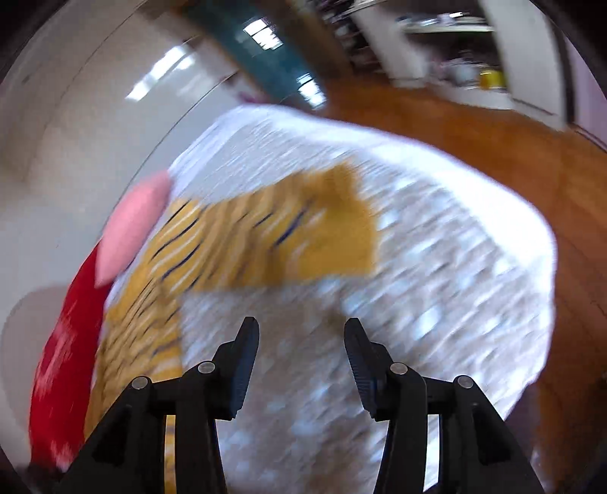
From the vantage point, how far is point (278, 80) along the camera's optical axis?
2.637 m

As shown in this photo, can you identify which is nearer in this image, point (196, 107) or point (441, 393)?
point (441, 393)

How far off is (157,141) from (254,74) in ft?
5.600

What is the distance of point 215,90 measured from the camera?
181.8cm

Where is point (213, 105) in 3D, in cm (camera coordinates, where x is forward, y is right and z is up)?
(190.7, -89.9, 161.7)

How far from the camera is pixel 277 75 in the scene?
2.575 m

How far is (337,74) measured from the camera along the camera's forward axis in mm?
2097

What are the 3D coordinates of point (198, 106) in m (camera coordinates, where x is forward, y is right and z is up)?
(1.846, -1.039, 1.594)

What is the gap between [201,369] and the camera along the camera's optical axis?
7.4 centimetres

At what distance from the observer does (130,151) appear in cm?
175.0

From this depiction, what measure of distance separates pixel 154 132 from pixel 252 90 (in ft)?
4.521

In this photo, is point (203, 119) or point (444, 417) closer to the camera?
point (444, 417)

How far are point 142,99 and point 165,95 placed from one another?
268 millimetres

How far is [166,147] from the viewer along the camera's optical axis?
6.328 ft

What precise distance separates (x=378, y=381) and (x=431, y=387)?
0.85 inches

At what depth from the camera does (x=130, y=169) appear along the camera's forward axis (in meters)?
1.853

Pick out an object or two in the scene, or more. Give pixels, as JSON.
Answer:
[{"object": "dotted beige quilt", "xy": [436, 304]}]

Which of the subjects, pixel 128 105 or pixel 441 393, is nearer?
pixel 441 393
